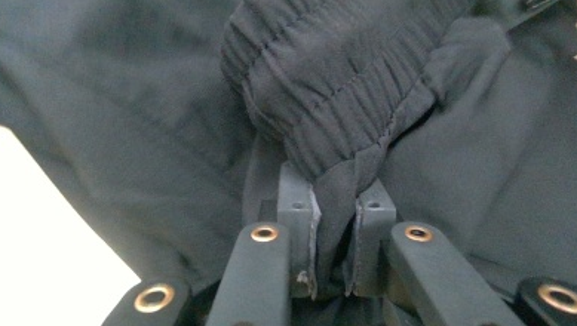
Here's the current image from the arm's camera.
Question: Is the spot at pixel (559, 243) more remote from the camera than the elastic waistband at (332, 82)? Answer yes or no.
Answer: yes

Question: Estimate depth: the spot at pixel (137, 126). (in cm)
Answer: 14.3 centimeters

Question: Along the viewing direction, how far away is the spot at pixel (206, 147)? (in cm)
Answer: 14.8 centimeters

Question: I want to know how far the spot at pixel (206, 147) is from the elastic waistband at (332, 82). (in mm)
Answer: 74 millimeters

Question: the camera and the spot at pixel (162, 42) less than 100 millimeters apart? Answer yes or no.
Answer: no

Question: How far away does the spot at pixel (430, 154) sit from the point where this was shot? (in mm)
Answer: 128 millimeters

